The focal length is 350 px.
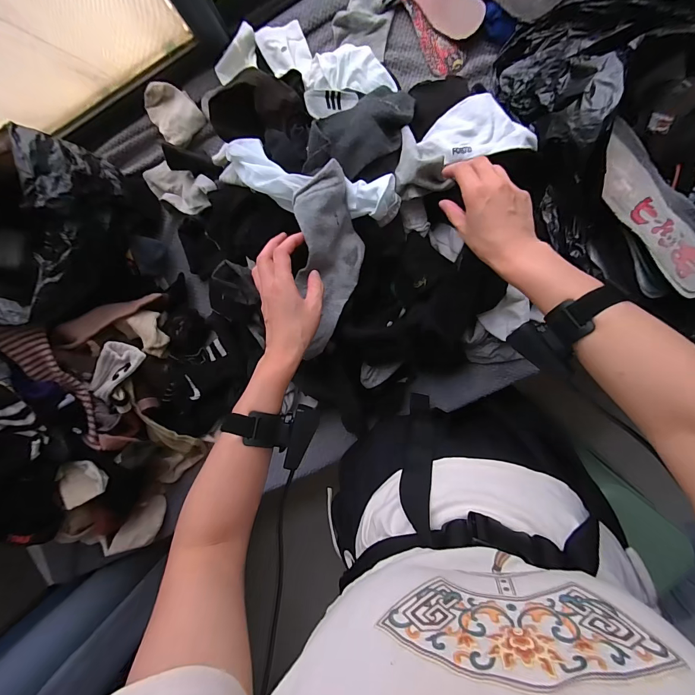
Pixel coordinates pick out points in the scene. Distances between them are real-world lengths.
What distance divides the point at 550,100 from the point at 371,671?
597 millimetres

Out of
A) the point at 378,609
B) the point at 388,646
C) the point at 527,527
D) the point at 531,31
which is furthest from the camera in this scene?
the point at 531,31

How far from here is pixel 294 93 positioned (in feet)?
1.593

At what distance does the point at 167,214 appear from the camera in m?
0.642

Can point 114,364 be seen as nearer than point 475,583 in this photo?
No

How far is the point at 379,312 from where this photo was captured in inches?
20.90

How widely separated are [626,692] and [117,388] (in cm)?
64.9

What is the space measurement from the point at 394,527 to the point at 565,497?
0.171 meters

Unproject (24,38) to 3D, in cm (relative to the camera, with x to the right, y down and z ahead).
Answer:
(-44.5, -42.6, 48.4)

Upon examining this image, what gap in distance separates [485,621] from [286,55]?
29.08 inches

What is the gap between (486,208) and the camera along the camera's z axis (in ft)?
1.194

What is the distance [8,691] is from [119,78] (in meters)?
0.970

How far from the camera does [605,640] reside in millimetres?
170

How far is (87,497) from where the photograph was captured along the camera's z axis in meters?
0.562

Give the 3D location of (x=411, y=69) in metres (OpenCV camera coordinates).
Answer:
(0.104, -0.453, 0.570)

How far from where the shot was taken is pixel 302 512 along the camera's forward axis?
2.428 feet

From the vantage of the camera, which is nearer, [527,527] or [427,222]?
[527,527]

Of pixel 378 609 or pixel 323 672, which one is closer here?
pixel 323 672

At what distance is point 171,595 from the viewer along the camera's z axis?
28.7 cm

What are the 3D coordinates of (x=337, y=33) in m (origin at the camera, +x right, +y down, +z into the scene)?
(-0.016, -0.509, 0.569)

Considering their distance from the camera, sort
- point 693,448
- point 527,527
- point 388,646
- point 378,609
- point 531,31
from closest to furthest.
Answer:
point 388,646
point 378,609
point 693,448
point 527,527
point 531,31

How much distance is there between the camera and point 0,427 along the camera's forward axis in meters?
0.513

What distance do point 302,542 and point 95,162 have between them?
771mm
